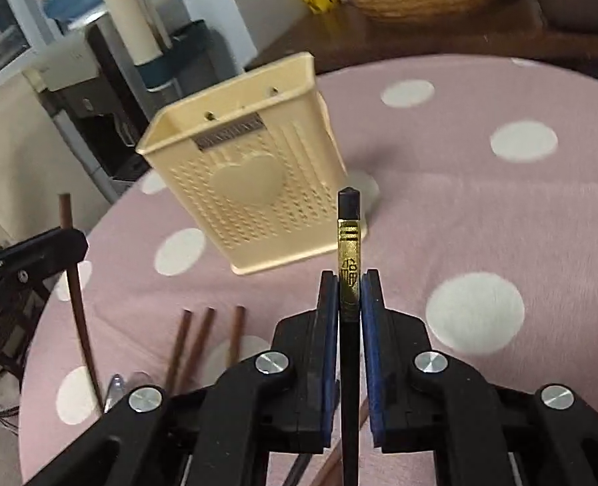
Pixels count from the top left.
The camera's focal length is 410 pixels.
The camera is separated from the spot at pixel (459, 253) by 30.4 centimetres.
From the camera, the spot at pixel (220, 259) is more distant than the spot at pixel (453, 263) by 11.3 centimetres.
Of the spot at pixel (149, 220) and the spot at pixel (387, 262), the more remote from the camera is the spot at pixel (149, 220).
